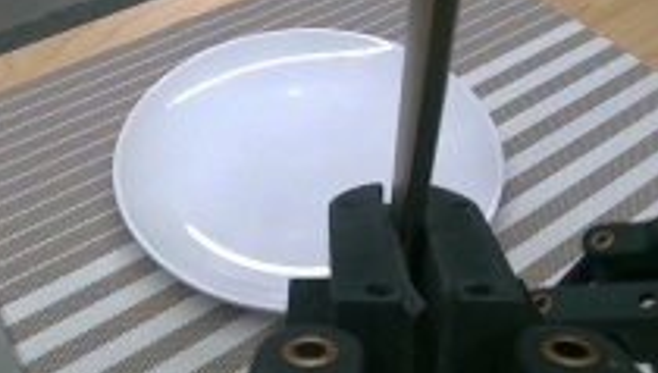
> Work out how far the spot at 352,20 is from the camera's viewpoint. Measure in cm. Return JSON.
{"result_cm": 46.0}
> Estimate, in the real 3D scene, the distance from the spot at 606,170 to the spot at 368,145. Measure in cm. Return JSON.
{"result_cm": 13.1}
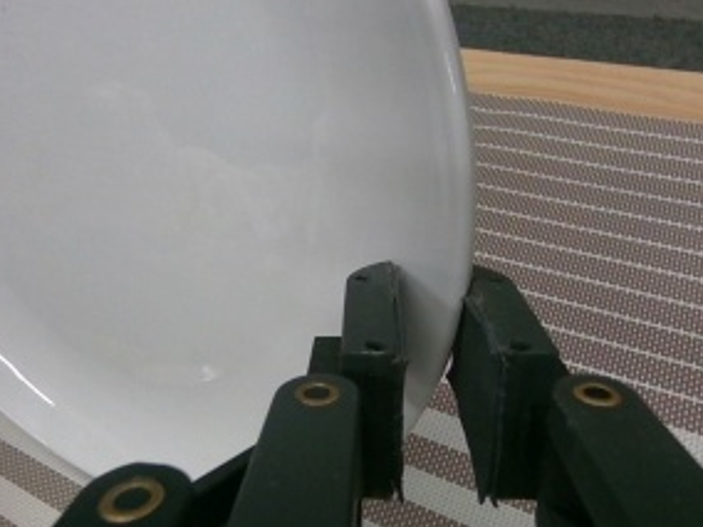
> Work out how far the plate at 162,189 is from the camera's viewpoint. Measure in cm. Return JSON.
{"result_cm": 13.5}
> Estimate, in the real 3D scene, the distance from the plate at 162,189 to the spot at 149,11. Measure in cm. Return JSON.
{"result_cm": 4.1}
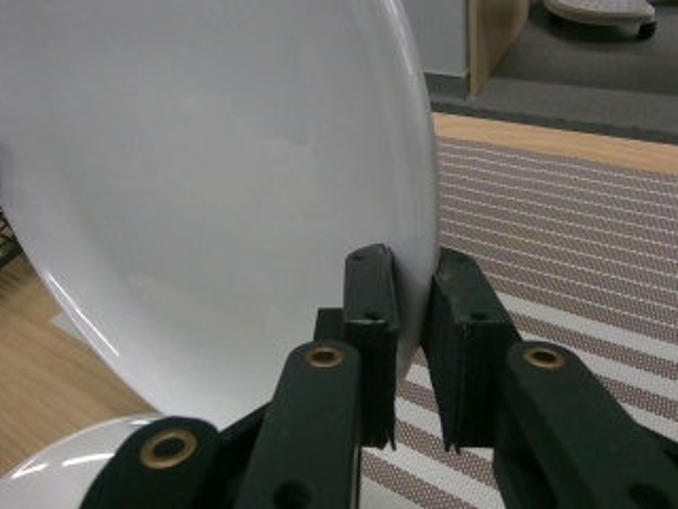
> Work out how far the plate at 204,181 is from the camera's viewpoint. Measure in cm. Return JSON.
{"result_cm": 16.4}
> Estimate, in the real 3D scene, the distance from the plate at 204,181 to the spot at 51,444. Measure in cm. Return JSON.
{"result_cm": 19.3}
